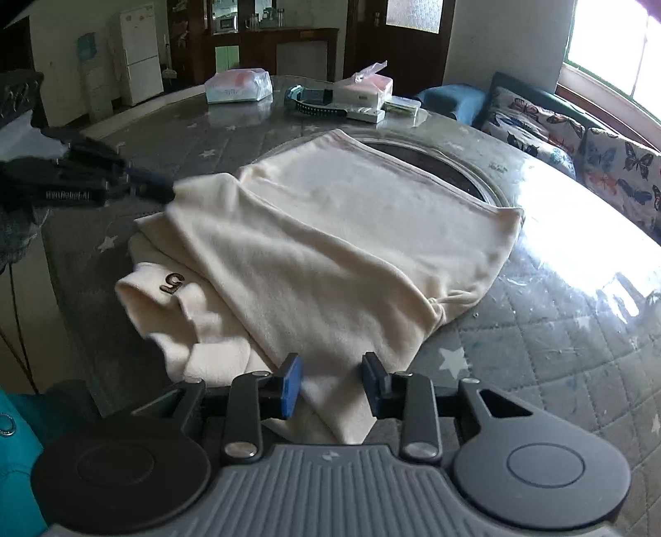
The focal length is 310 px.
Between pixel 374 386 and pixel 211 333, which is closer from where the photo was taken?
pixel 374 386

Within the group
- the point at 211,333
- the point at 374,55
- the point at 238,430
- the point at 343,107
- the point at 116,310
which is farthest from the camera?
the point at 374,55

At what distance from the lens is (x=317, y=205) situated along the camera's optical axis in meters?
0.296

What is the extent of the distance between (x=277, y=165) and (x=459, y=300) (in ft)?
0.830

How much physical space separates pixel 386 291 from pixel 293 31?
240.6 centimetres

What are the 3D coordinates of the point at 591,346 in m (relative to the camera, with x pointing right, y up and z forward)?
(0.234, -0.055, 0.197)

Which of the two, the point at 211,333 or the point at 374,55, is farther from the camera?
the point at 374,55

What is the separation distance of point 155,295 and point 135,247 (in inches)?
3.43

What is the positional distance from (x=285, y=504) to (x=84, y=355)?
8.91 inches

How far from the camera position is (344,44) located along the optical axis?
1970 mm

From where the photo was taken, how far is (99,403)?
0.154 metres

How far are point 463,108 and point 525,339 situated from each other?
1431mm

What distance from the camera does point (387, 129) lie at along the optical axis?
45.1cm

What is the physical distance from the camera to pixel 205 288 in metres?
0.200

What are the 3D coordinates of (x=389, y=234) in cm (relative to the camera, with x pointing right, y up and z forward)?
(5.3, 4.7, 27.2)

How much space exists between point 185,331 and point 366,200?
8.46 inches

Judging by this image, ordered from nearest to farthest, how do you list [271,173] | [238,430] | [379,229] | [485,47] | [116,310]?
[238,430]
[116,310]
[379,229]
[271,173]
[485,47]

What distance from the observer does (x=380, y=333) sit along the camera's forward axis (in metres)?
0.182

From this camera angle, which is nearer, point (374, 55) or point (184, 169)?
point (184, 169)

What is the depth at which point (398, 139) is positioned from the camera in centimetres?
42.6

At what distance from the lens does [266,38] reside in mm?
1649

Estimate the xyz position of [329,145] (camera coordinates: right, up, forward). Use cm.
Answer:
(-0.1, 19.3, 39.0)

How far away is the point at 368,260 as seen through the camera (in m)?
0.205
